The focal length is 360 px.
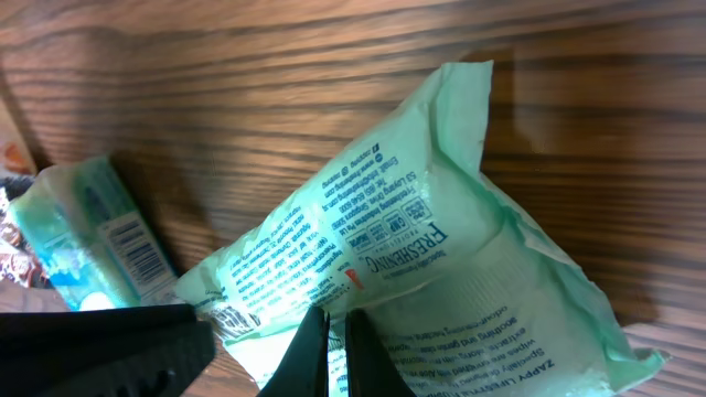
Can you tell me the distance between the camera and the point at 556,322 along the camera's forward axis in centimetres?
7.6

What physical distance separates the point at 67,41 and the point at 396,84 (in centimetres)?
13.6

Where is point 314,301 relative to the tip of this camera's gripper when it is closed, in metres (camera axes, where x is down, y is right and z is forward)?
(-0.007, -0.009, 0.001)

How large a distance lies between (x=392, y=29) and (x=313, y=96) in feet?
0.091

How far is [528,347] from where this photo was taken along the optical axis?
0.077 m

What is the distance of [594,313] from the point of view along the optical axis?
76 millimetres

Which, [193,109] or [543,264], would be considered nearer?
[543,264]

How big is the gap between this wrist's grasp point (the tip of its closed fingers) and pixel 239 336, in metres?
0.040

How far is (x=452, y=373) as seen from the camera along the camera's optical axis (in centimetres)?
8.5

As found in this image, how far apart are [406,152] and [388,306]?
0.124 feet

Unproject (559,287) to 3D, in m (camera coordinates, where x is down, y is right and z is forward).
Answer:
(0.020, 0.045, 0.076)

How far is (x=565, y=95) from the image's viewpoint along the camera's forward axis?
0.073 m

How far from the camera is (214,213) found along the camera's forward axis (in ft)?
0.444

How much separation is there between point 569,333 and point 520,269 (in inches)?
0.69

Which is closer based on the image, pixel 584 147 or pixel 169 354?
pixel 584 147

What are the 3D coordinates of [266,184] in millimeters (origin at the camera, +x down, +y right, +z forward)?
(-4, -28, 119)

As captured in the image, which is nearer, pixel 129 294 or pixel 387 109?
pixel 387 109

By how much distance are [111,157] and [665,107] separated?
0.183 metres

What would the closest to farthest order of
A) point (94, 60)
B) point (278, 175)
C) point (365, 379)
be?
point (365, 379)
point (278, 175)
point (94, 60)

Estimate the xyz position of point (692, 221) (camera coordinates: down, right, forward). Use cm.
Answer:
(0.5, 6.9, 7.1)

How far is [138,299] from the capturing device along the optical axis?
0.141 meters

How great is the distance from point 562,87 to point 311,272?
0.233 feet

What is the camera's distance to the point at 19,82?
16.5 centimetres

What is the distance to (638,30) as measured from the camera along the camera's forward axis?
65mm

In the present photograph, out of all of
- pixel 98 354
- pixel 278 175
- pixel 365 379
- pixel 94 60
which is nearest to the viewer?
pixel 365 379

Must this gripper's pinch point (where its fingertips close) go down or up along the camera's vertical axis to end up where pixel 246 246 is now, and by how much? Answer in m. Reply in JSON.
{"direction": "up", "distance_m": 0.021}

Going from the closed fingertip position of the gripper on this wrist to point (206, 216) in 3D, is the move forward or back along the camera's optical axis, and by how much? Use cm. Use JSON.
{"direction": "forward", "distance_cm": 4.4}
